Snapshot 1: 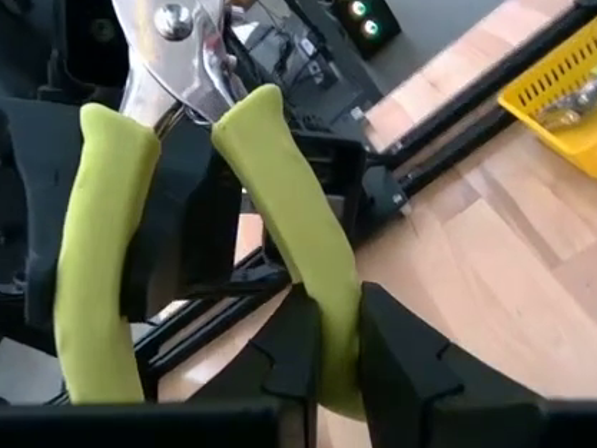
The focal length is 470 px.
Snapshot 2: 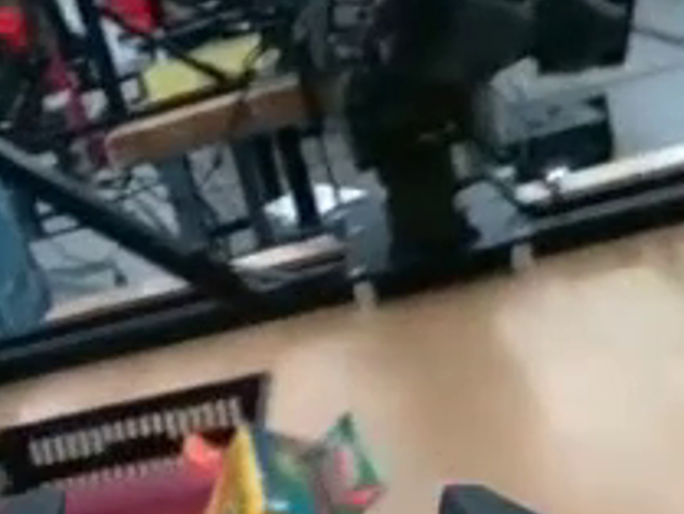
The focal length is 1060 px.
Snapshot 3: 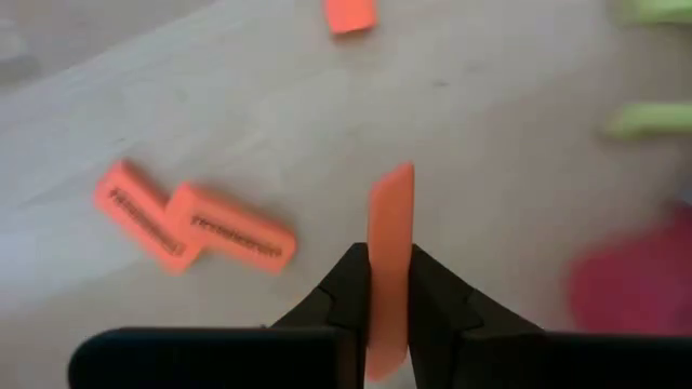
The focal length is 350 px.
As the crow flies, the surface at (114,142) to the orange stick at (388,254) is 147 mm.
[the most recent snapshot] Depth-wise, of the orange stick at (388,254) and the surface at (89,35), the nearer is the orange stick at (388,254).
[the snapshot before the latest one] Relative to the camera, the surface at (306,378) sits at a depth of 657 mm.
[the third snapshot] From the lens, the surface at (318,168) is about 167 mm away.
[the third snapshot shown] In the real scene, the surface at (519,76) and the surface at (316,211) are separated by 115 mm, point to point.
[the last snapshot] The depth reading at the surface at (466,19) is 158 mm.
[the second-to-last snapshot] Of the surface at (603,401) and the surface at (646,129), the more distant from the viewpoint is the surface at (646,129).
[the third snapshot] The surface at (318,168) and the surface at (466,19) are 96 mm apart.
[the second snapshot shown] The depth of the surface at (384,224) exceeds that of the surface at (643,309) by 181 mm.
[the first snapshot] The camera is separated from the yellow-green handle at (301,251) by 98 mm.
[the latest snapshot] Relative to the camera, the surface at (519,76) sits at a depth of 162 mm.
